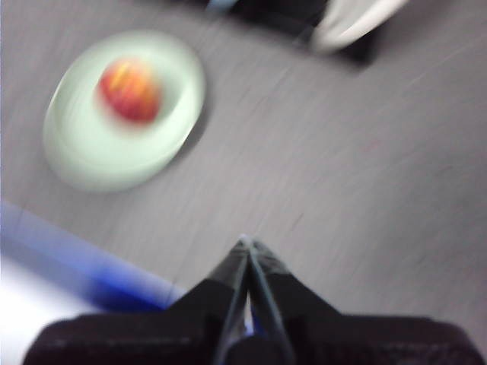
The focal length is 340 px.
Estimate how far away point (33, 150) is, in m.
0.468
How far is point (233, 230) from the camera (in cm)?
41.7
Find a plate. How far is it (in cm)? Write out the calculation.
Location: (84, 152)
Opposite edges: (77, 187), (168, 35)
Apparent size = √((168 − 77)² + (187 − 35)²) = 177 px
Physical size ≈ 26.3 cm
Depth = focal length × physical size / apparent size = 340 × 26.3 / 177 = 50.5 cm
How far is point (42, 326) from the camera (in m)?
0.383
